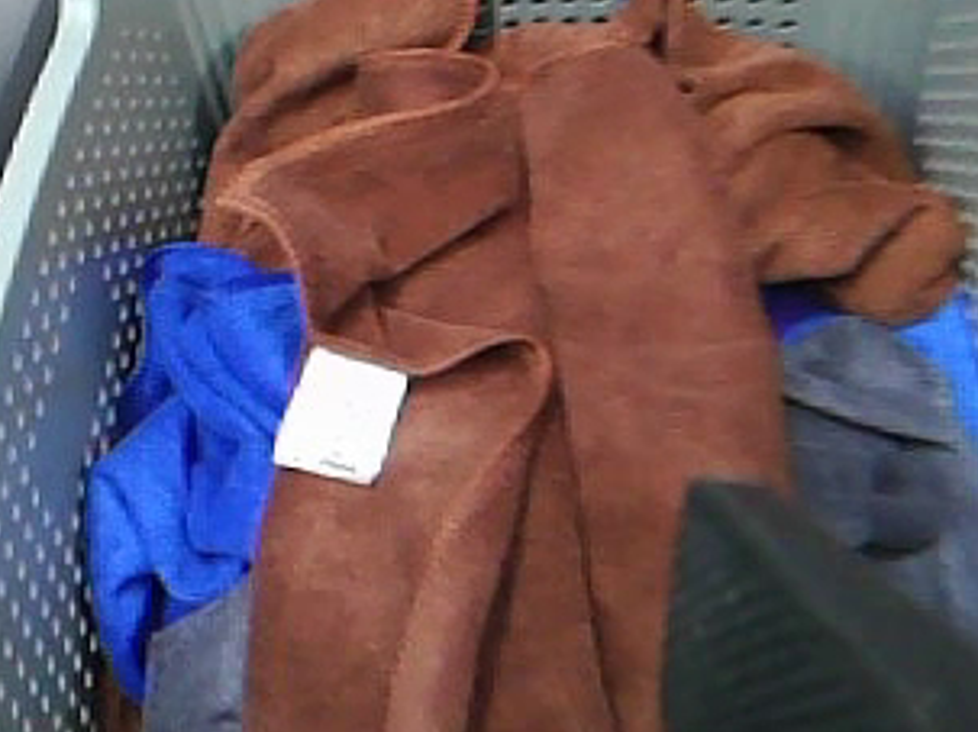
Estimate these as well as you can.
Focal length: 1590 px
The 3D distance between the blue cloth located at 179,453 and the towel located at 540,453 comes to 108mm.
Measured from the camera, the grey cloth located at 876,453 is 428mm away.
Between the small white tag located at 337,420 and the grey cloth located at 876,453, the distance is 147mm.
